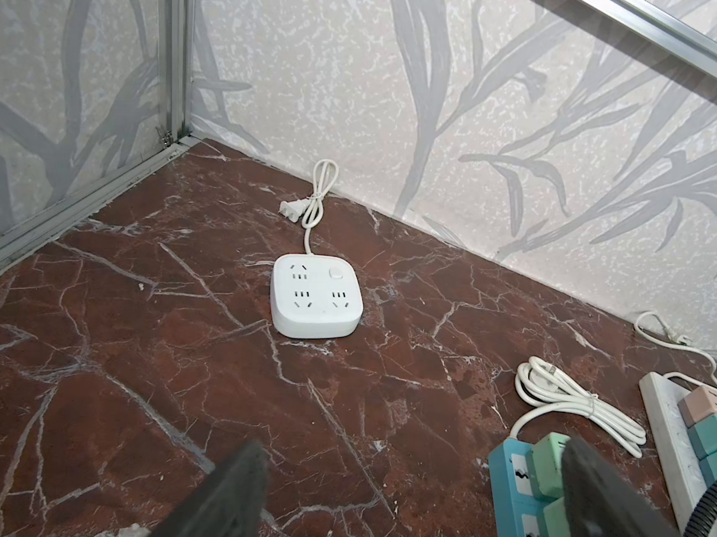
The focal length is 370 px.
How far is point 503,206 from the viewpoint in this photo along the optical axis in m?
0.62

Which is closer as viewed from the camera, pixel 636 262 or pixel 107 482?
pixel 107 482

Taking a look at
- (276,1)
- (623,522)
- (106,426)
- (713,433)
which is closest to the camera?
(623,522)

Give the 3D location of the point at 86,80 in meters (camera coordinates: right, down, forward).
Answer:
(-0.321, -0.214, 0.493)

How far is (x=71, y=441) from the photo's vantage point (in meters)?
0.31

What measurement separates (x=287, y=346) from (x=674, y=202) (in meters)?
0.63

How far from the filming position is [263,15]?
54.3 centimetres

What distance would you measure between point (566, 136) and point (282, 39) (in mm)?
448

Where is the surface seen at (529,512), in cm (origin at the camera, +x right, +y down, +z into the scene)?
(15.6, 20.6, 32.6)

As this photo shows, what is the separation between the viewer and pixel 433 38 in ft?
1.64

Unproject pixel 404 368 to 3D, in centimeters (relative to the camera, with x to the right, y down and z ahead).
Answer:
(5.7, 10.8, 43.5)

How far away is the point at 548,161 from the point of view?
1.816ft

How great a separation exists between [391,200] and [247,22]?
12.99 inches

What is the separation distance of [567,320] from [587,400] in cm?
17.5

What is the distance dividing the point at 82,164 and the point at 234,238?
226 mm

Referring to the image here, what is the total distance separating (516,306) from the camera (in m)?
0.57

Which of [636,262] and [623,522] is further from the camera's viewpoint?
[636,262]

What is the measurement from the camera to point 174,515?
7.7 cm

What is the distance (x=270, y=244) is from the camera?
20.11 inches

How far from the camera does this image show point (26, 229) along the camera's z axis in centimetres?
48.3

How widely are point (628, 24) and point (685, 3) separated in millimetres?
87

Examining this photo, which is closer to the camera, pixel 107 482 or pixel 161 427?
pixel 107 482

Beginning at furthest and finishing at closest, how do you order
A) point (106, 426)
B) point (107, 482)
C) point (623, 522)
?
point (106, 426)
point (107, 482)
point (623, 522)
